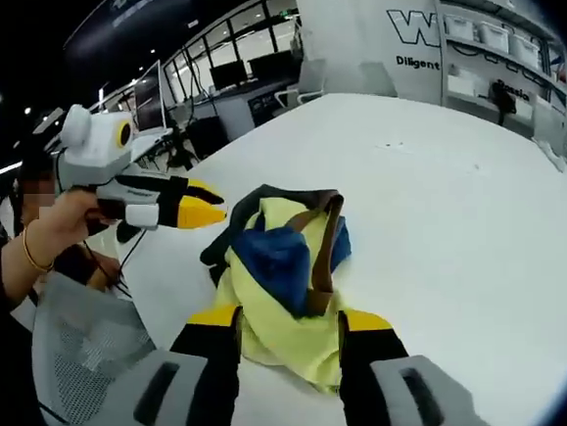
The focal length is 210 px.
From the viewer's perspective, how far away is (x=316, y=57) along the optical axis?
6.273ft

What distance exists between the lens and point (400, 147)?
0.509 m

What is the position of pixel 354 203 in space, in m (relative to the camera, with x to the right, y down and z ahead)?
(0.131, -0.018, 0.367)

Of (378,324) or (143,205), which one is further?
(143,205)

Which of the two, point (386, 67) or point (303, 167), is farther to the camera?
point (386, 67)

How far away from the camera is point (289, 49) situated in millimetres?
1944

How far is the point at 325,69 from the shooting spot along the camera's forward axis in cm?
198.1

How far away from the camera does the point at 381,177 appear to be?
41.2cm

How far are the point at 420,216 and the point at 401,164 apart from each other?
19.9 centimetres

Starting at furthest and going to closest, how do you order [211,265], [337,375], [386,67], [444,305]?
[386,67] > [211,265] > [444,305] > [337,375]

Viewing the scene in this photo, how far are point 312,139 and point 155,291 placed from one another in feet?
2.205

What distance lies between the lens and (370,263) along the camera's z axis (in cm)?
25.6

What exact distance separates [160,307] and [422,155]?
683 mm

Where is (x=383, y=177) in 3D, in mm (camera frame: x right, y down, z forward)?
(218, -77, 409)

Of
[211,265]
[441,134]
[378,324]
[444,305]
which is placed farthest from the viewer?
[441,134]

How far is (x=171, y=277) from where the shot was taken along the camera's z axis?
0.333 metres

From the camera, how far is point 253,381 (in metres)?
0.168

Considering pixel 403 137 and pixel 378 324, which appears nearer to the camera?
pixel 378 324

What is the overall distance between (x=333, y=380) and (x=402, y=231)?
9.20 inches

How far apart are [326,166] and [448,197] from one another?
0.307m

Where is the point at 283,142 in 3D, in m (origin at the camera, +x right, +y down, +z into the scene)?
(0.000, -0.276, 0.775)

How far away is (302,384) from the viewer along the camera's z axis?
0.156m

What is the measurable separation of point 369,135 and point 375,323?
67.9cm
